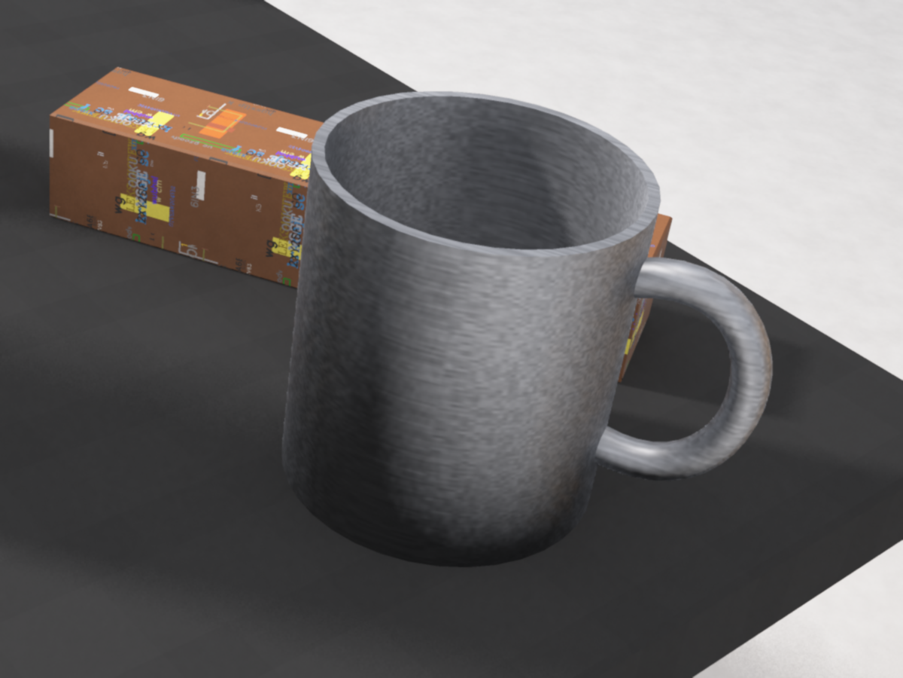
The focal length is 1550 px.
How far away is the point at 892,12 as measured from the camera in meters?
3.541

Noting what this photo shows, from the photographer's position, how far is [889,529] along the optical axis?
0.453 m

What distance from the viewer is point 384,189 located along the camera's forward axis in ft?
1.345

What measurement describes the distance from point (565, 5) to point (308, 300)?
300.4cm

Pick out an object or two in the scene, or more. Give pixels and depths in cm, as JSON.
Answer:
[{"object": "mug", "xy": [481, 343], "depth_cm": 34.9}]

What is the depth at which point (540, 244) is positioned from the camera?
16.56 inches

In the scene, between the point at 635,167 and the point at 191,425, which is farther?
the point at 191,425

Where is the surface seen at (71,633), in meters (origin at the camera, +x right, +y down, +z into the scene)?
(-0.085, 0.066, 0.348)

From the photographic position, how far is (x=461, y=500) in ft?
1.225

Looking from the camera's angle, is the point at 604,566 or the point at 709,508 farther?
the point at 709,508

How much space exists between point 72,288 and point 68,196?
0.134 feet

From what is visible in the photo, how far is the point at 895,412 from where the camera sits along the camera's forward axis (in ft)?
1.549

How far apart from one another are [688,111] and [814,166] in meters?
0.270

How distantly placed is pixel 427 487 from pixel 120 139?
172 mm

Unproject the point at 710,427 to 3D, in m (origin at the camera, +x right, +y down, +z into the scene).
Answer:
(0.064, 0.022, 0.383)

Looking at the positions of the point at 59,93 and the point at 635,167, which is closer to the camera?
the point at 635,167

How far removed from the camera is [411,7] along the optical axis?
3.147 m

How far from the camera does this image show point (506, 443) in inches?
14.40
